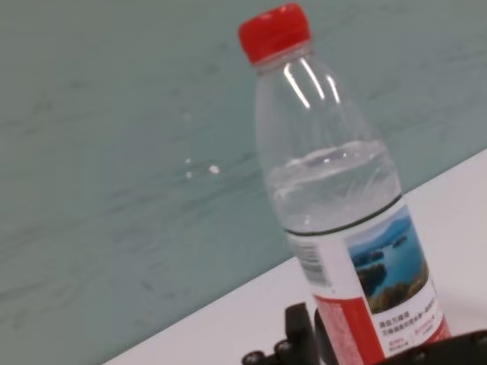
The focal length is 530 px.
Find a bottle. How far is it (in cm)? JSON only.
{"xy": [330, 176], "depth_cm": 23.8}
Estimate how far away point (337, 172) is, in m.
0.24
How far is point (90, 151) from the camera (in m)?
0.48
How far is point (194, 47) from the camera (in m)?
0.52
